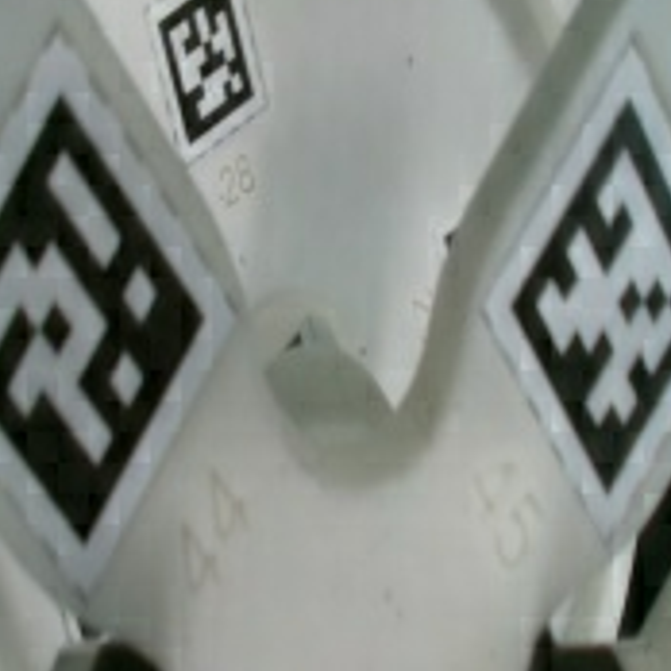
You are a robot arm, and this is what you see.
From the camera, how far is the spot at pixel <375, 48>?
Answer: In this image, the depth of the spot at pixel <375, 48> is roughly 7.0 inches.
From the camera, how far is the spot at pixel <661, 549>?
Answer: In this image, the depth of the spot at pixel <661, 549> is roughly 7.6 inches.
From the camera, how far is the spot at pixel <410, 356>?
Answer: In this image, the depth of the spot at pixel <410, 356> is roughly 7.2 inches.
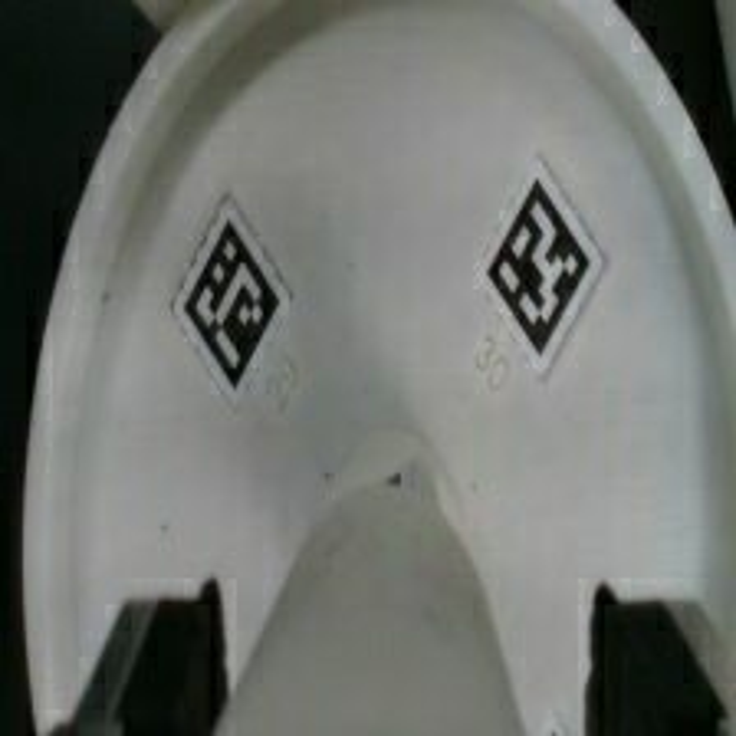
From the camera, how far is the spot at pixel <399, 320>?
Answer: In this image, the depth of the spot at pixel <399, 320> is roughly 5.8 inches.
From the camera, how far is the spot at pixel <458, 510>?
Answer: In this image, the depth of the spot at pixel <458, 510> is roughly 5.8 inches.
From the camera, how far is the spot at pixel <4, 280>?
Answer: In this image, the depth of the spot at pixel <4, 280> is roughly 6.1 inches.
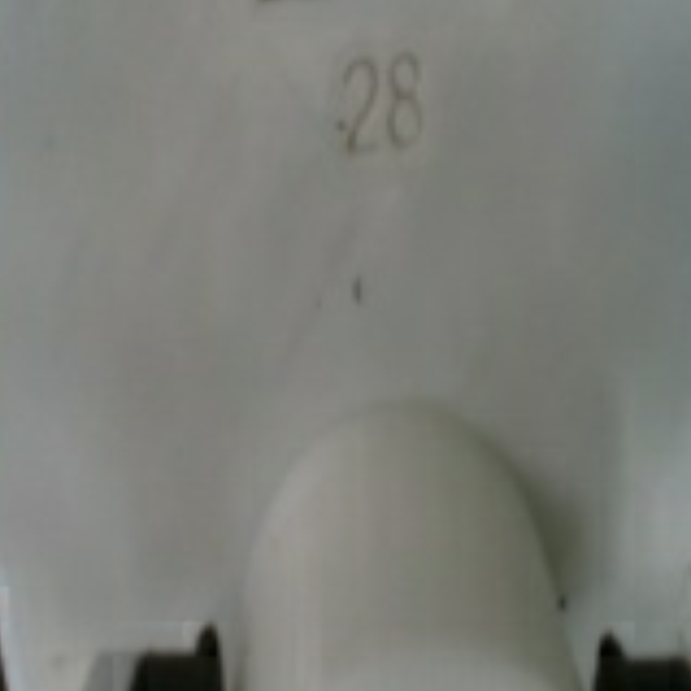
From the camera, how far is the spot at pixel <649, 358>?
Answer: In this image, the depth of the spot at pixel <649, 358> is roughly 3.4 inches.
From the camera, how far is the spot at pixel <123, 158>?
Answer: In this image, the depth of the spot at pixel <123, 158> is roughly 3.0 inches.
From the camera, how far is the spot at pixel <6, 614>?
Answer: In this image, the depth of the spot at pixel <6, 614> is roughly 3.6 inches.
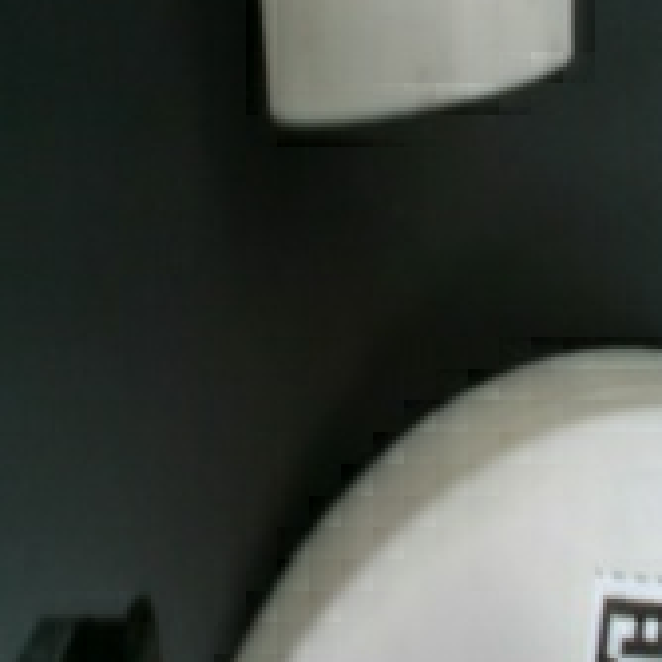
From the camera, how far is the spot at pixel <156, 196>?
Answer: In this image, the depth of the spot at pixel <156, 196> is roughly 4.3 inches.
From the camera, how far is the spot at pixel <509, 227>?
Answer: In this image, the depth of the spot at pixel <509, 227> is roughly 4.5 inches.
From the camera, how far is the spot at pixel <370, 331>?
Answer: In this image, the depth of the spot at pixel <370, 331> is roughly 4.5 inches.
